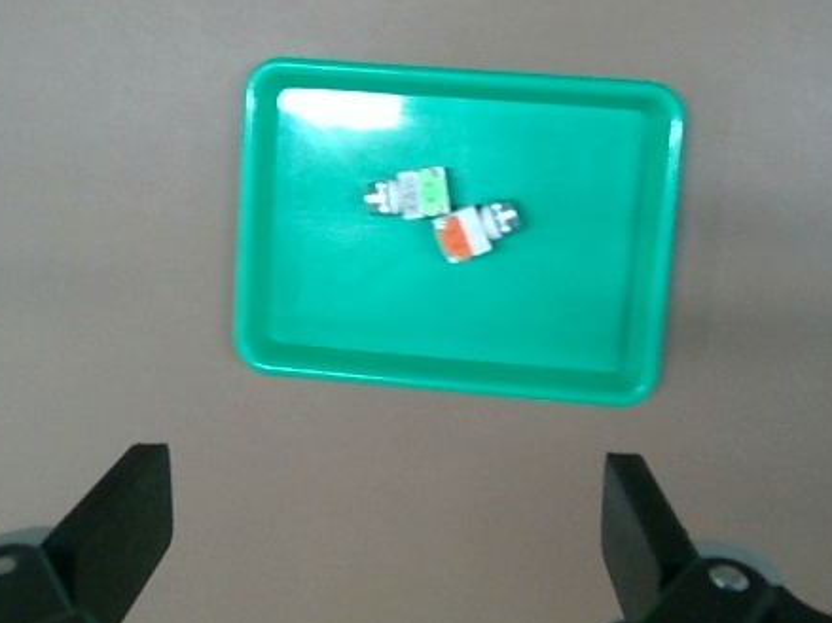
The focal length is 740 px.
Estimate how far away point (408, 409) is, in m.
0.612
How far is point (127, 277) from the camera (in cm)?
61.5
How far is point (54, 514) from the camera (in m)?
0.642
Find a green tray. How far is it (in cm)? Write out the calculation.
Location: (317, 305)
Edges: (240, 219), (673, 246)
Size in the image = √((673 - 240)² + (246 - 219)²) = 434 px
Real size ≈ 34.0 cm
Depth = focal length · real size / size in the image = 740 · 34.0 / 434 = 58.0 cm
